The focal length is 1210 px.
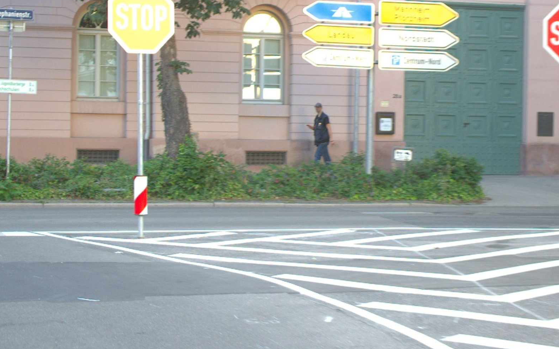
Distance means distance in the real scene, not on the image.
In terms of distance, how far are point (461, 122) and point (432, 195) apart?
7.51m

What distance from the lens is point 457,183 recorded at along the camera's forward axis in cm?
2492

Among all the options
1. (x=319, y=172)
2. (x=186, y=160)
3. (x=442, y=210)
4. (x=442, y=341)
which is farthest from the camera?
(x=319, y=172)

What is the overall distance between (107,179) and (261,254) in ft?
34.3

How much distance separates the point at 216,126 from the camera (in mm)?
29527

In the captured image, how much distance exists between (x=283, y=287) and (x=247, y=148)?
18.7 m

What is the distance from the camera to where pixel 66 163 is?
79.7ft

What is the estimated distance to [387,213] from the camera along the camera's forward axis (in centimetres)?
1992

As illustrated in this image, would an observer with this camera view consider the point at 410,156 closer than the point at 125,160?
No

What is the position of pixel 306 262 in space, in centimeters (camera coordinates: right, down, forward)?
(29, 93, 1289)

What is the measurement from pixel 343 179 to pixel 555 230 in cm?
905

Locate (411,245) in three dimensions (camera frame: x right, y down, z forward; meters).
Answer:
(1.61, 0.86, 14.84)

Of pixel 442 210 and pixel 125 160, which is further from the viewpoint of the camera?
pixel 125 160

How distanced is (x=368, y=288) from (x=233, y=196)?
12.7 metres

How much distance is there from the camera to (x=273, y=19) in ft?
108

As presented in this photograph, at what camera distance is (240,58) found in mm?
29569

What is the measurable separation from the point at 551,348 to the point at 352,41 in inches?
678

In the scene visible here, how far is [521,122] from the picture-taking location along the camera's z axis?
32236 millimetres

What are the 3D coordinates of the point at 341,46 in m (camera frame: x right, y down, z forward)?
(1.54, -3.16, 30.16)

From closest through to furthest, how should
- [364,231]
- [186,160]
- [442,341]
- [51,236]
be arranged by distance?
[442,341] < [51,236] < [364,231] < [186,160]

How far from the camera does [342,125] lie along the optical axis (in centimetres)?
2919

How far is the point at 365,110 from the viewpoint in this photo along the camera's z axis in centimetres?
3036

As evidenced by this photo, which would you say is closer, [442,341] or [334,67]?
[442,341]
